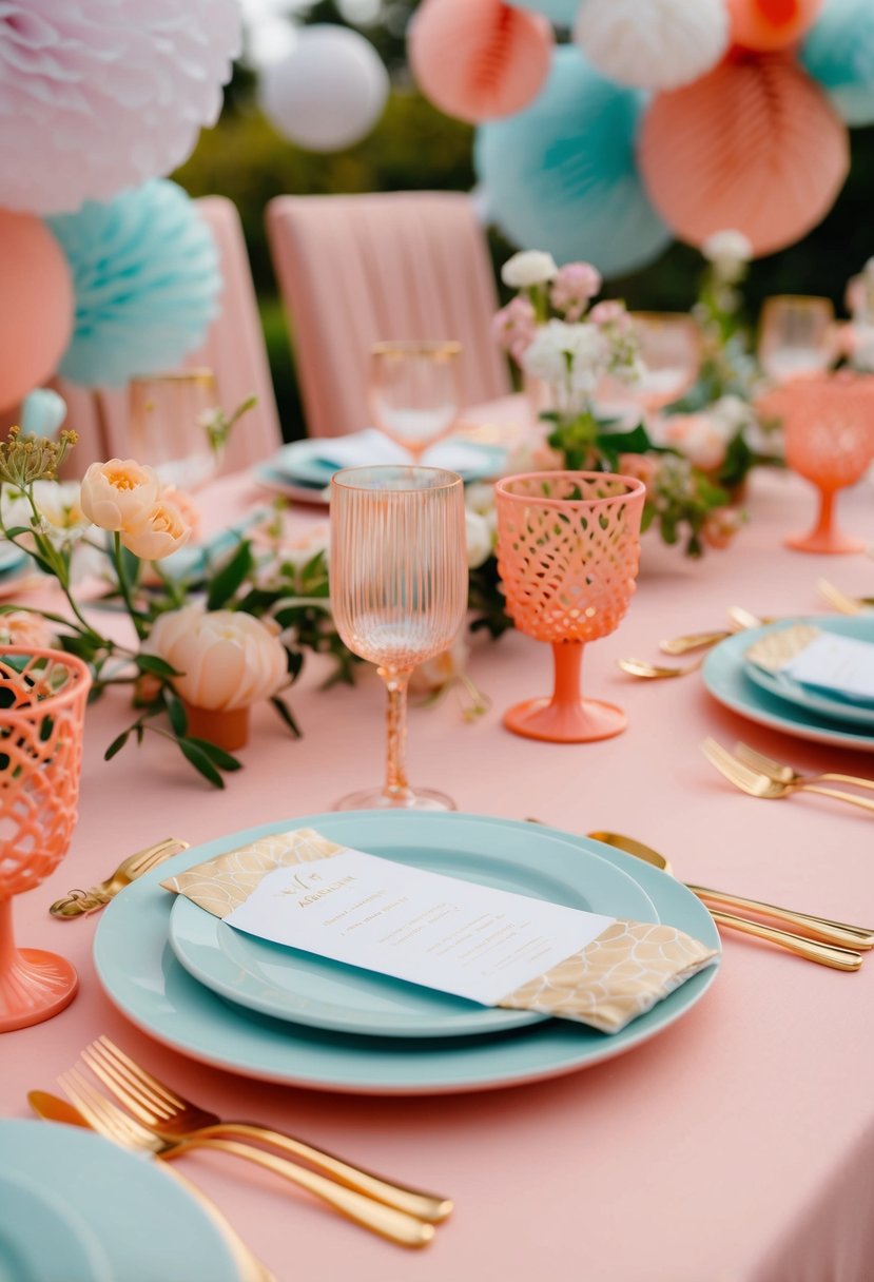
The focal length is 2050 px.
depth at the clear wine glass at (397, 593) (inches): 44.4
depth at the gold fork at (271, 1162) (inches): 32.6
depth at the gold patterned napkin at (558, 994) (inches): 35.3
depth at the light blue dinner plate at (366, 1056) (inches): 34.4
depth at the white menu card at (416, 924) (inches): 38.2
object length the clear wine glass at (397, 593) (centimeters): 18.7
